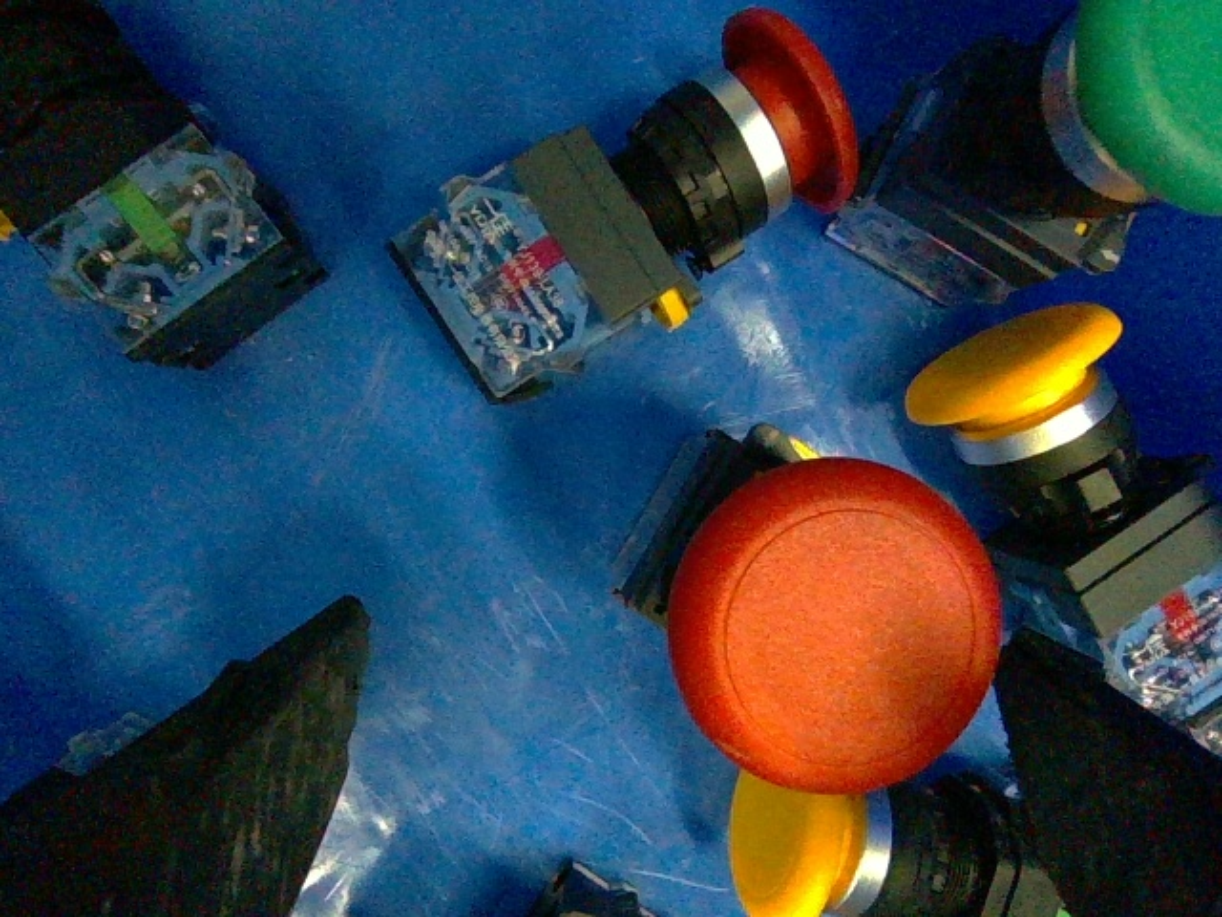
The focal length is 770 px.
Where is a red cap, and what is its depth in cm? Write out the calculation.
Pixel: (833, 625)
Edges: (834, 459), (834, 791)
Size in the image = 791 - 459 = 332 px
Actual size ≈ 3.6 cm
Depth = focal length · actual size / size in the image = 770 · 3.6 / 332 = 8.3 cm
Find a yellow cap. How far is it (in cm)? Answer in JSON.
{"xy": [795, 841], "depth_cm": 13.1}
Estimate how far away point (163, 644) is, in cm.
14.3
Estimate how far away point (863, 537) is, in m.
0.080
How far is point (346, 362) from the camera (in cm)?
14.7
